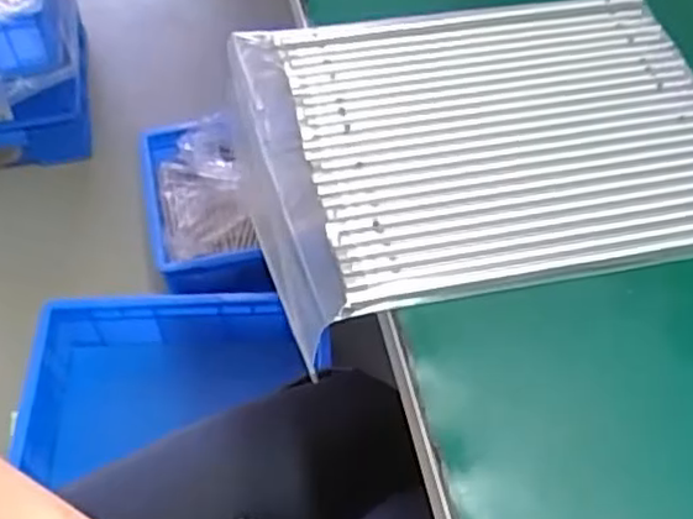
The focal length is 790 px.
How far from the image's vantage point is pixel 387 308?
349 millimetres

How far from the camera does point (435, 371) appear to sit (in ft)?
1.091

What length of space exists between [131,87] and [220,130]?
26.60 inches

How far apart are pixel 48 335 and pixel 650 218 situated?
924 mm

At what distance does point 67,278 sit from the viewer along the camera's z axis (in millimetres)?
1589

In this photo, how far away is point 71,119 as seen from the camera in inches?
52.35

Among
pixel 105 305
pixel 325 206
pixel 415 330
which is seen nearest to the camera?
pixel 415 330

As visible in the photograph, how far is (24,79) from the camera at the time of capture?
1207mm

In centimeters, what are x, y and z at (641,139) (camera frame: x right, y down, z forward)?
(15.3, -6.2, 41.3)

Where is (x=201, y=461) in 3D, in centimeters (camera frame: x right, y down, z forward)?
(-9.5, 13.3, 51.0)

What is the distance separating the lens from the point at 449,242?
14.47 inches

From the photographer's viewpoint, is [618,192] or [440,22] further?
[440,22]

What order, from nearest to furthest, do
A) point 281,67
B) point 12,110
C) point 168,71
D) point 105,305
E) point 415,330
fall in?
1. point 415,330
2. point 281,67
3. point 105,305
4. point 12,110
5. point 168,71

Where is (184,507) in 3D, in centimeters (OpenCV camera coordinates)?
(-10.3, 15.7, 49.3)

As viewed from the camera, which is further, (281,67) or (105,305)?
(105,305)

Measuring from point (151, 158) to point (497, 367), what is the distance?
106.1 centimetres

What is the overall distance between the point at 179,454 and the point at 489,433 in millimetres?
266

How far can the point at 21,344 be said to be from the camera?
1.551 metres

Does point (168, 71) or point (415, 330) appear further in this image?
point (168, 71)

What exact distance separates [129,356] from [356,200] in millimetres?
924

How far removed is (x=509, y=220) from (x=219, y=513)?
266 millimetres

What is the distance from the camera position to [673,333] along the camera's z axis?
347 mm

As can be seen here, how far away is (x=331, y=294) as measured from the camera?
0.352m
